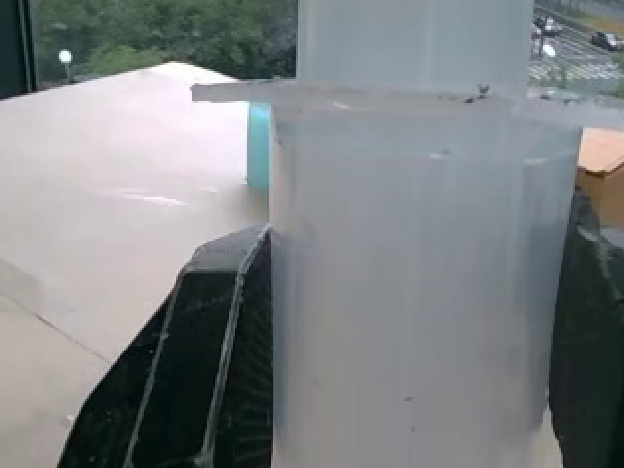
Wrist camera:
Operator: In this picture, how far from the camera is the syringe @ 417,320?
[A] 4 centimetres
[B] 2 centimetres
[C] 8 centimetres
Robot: C
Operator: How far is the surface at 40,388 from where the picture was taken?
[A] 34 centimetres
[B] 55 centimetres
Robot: A
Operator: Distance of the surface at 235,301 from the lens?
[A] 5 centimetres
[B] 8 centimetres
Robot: B
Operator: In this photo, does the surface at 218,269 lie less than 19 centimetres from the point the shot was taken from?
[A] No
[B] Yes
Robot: B
